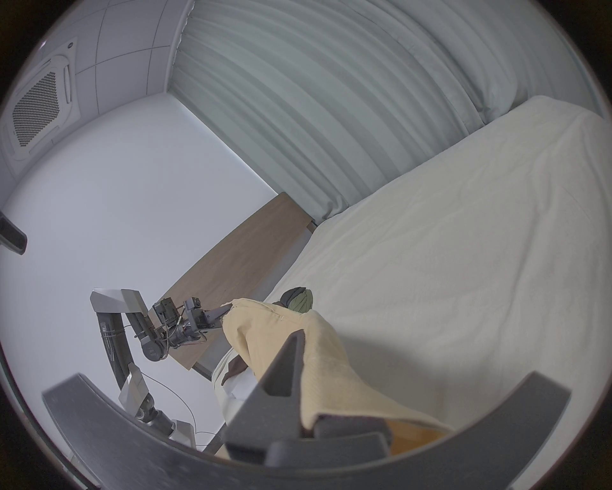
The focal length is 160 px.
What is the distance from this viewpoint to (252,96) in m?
0.98

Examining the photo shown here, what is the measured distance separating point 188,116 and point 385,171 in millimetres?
2013

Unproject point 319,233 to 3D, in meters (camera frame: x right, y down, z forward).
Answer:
(0.113, -0.098, 1.304)

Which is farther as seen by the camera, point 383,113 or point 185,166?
point 185,166

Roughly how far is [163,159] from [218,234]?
0.86 meters

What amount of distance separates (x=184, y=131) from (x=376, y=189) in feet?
6.06

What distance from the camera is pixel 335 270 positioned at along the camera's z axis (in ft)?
2.19

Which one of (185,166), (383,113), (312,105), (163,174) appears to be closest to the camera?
(383,113)

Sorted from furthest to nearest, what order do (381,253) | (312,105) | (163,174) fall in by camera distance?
1. (163,174)
2. (312,105)
3. (381,253)

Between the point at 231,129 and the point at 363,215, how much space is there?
137.9cm

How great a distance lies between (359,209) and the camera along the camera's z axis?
3.449ft

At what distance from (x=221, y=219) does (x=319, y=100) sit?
1.10m

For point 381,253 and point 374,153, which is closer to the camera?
point 381,253

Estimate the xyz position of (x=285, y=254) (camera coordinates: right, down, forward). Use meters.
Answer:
(-0.155, 0.068, 1.292)

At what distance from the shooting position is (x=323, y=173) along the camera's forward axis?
3.992 feet

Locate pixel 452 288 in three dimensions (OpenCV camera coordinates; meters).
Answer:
(0.276, 0.081, 0.241)

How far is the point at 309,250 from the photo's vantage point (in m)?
1.15

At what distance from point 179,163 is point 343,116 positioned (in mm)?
1337

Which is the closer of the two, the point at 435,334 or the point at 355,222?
the point at 435,334

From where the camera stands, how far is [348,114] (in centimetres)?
85.1

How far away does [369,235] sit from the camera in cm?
67.4

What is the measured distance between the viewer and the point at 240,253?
1100 millimetres

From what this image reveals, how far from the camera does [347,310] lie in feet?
1.43
